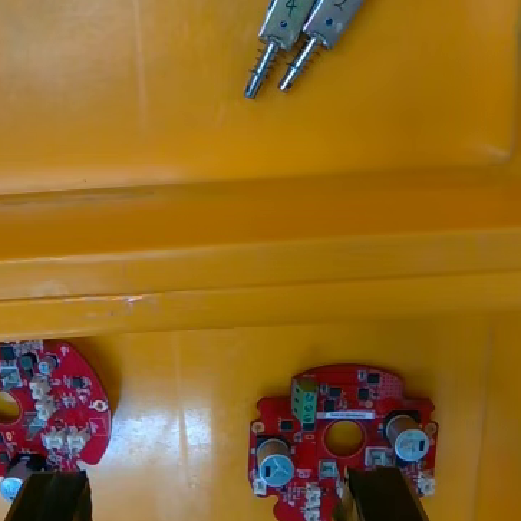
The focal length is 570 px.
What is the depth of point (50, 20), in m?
0.219
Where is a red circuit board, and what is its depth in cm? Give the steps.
Position in the image: (316, 485)
Endpoints: (252, 483), (432, 404)
Size in the image = √((432 - 252)² + (483 - 404)²) = 197 px
Actual size ≈ 9.4 cm
Depth = focal length × actual size / size in the image = 570 × 9.4 / 197 = 27.2 cm
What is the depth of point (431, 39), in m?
0.221
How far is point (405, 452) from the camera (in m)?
0.255
